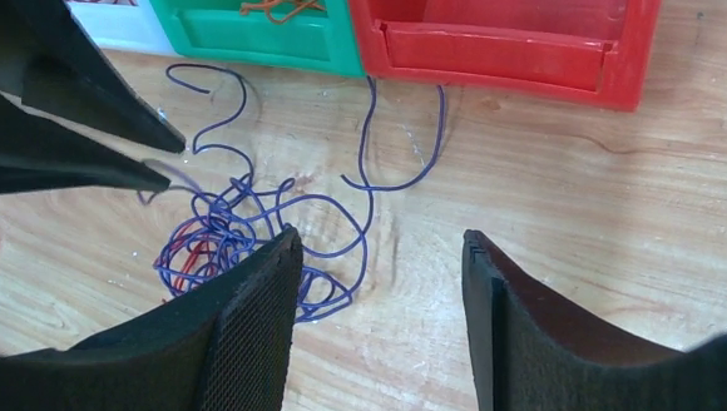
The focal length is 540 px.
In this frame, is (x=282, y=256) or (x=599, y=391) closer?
(x=599, y=391)

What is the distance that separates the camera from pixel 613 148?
225mm

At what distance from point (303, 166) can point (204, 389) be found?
0.23 m

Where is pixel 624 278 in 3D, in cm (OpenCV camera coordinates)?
(10.9, 3.1, 21.9)

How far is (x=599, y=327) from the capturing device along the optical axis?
0.263 feet

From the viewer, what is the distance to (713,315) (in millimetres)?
203

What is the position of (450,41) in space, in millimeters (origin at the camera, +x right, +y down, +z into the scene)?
(36, -68, 217)

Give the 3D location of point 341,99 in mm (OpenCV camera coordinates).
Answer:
(-11, -57, 290)

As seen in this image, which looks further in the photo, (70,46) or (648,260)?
(648,260)

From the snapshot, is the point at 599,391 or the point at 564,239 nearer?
the point at 599,391

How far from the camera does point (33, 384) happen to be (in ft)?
0.15

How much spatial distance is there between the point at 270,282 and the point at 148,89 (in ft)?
0.95

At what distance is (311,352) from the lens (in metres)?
0.28

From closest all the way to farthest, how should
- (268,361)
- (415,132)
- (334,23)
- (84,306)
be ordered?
(268,361) < (334,23) < (415,132) < (84,306)

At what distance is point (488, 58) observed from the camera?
21.3 centimetres

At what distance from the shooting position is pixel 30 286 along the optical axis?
0.39 metres

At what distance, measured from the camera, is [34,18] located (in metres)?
0.17

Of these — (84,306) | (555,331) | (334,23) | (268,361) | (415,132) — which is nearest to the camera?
(555,331)

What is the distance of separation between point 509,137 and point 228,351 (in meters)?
0.19

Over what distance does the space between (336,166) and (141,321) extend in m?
0.20

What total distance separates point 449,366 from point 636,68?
0.496ft

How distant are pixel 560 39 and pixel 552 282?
0.340 feet

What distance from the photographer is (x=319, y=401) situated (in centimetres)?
27.9
